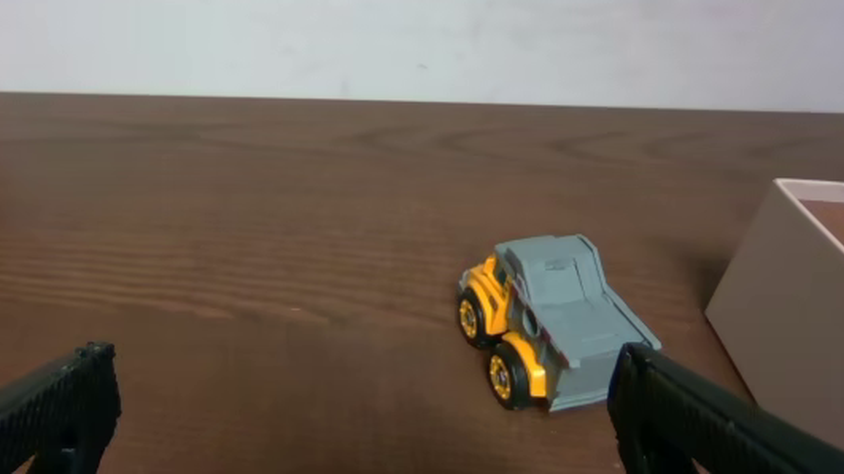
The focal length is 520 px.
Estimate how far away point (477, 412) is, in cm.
27.2
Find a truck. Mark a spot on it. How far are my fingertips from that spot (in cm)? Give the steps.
Where the fingertips would meet: at (351, 371), depth ≈ 9.5 cm
Truck: at (552, 325), depth ≈ 24.1 cm
Ahead = object depth - fingertip depth = 24.1 - 9.5 = 14.6 cm
Right of the fingertips ≈ 9.2 cm
Down from the fingertips ≈ 3.0 cm
Straight-line distance = √(ahead² + right² + down²) = √(14.6² + 9.2² + 3.0²) = 17.5 cm
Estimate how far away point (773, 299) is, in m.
0.262
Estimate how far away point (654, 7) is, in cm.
53.1
